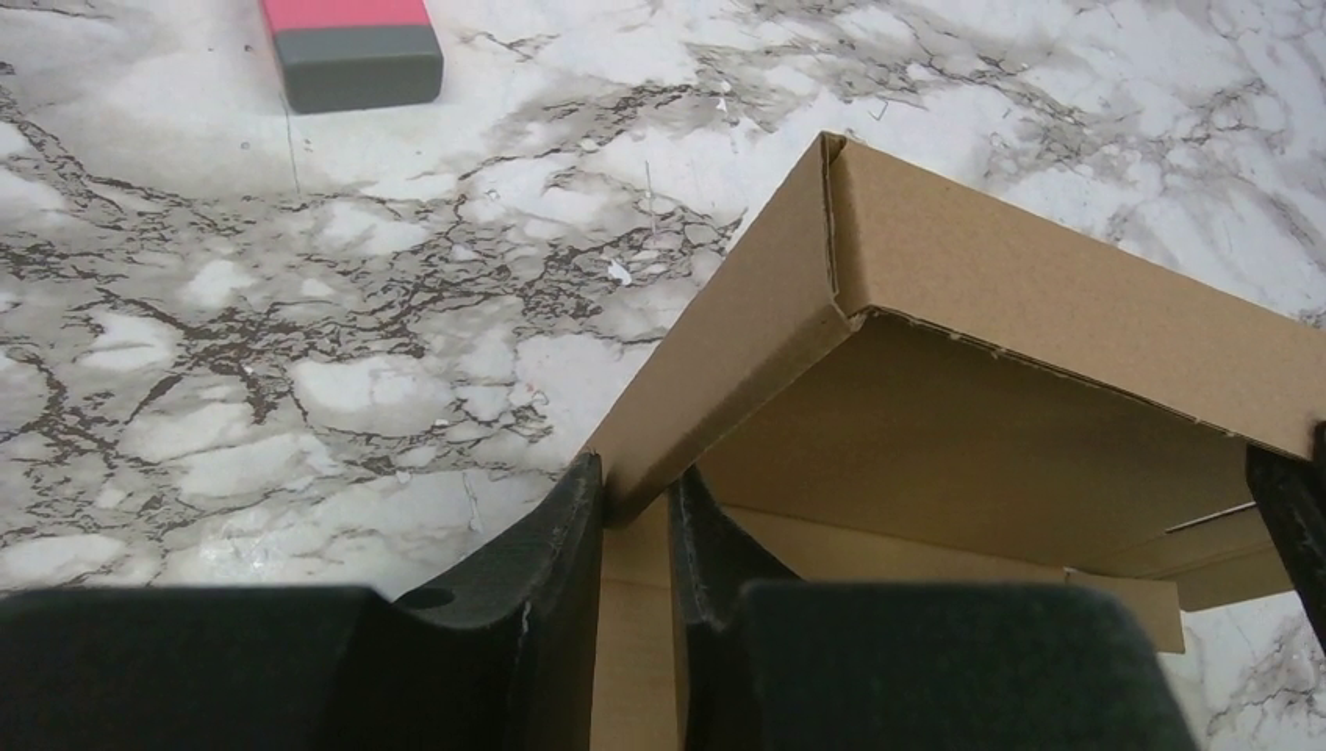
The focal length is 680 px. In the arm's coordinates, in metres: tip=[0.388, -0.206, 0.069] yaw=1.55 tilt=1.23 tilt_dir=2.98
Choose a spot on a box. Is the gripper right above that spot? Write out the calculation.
Box: at (964, 399)
Spot straight below the gripper: (636, 468)
Error right in the image ≈ 0.070 m
Error up in the image ≈ 0.015 m
Image right, in the arm's axes = (cos(yaw), sin(yaw)) = (cos(1.55), sin(1.55)) = (0.021, 1.000)
Image up, in the arm's axes = (-sin(yaw), cos(yaw)) = (-1.000, 0.021)
Move = error right * image right + error up * image up = 0.070 * (0.021, 1.000) + 0.015 * (-1.000, 0.021) = (-0.014, 0.070) m
Target = tip + move = (0.388, -0.206) + (-0.014, 0.070) = (0.374, -0.136) m
Length of the move = sqrt((-0.014)^2 + 0.070^2) = 0.071 m
Lined up (within 0.02 m)? 0.071 >= 0.02, so no
